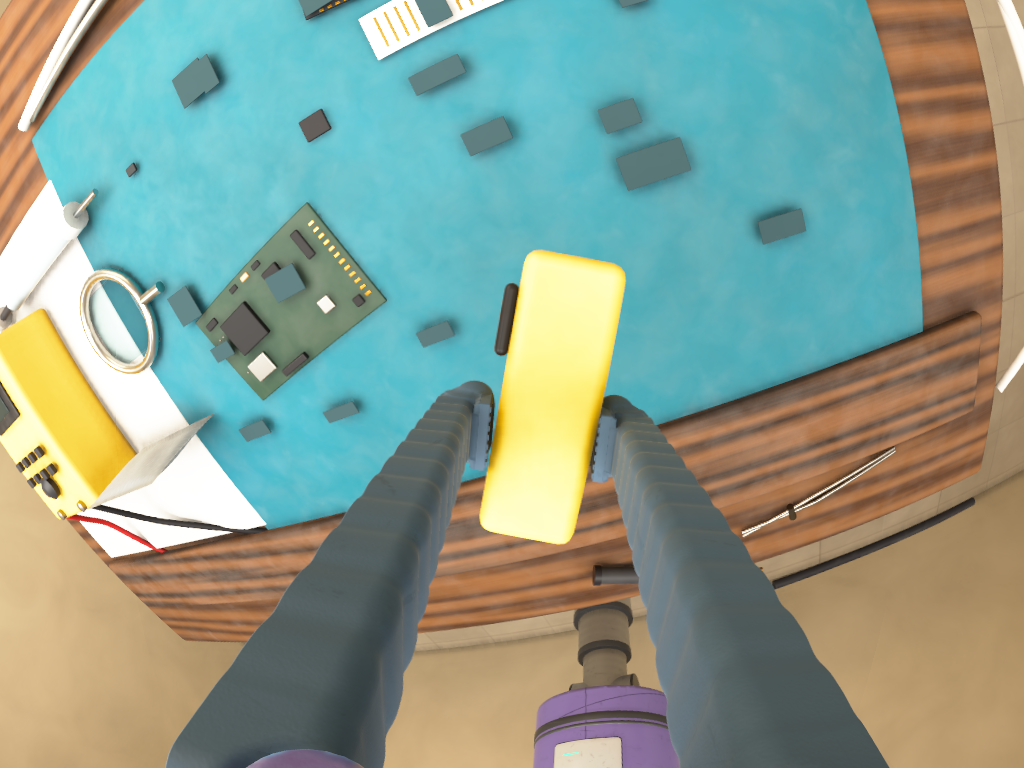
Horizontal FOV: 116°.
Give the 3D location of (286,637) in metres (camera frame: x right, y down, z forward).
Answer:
(-0.036, 0.041, 0.068)

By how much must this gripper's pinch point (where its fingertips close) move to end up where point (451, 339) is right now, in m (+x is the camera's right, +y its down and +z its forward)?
(-0.084, -0.076, 0.248)

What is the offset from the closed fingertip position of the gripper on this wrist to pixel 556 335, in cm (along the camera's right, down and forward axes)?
(0.5, -5.2, -4.2)

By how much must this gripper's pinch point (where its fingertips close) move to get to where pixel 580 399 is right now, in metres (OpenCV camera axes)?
(0.018, -0.019, -0.039)

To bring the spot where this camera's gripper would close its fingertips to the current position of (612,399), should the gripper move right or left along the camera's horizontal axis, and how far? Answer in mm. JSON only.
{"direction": "right", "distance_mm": 41}

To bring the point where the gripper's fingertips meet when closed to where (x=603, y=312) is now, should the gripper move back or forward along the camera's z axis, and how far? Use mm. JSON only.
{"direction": "back", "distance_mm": 45}

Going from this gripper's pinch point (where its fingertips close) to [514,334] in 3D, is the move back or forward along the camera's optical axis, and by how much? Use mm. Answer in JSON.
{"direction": "back", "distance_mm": 37}

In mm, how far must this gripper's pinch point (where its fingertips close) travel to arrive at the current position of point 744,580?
205

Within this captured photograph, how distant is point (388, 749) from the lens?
1800 mm

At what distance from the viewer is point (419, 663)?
86.51 inches

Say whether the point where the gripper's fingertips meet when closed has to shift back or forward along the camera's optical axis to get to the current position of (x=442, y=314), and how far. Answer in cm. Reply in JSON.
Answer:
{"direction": "forward", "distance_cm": 23.4}

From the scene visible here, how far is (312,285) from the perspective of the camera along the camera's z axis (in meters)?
0.525

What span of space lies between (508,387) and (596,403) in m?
0.047

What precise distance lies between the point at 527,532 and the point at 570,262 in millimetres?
149

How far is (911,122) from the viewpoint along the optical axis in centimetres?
37.3

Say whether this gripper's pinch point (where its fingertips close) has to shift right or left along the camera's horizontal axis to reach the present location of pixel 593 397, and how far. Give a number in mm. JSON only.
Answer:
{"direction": "right", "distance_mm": 25}

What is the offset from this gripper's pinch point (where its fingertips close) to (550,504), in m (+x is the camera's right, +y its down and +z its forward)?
(0.003, 0.039, -0.030)

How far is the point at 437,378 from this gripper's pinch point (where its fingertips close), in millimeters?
295

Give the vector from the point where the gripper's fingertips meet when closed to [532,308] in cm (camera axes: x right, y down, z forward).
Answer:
(-0.7, -6.6, -4.3)

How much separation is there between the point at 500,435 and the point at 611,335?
0.260 ft
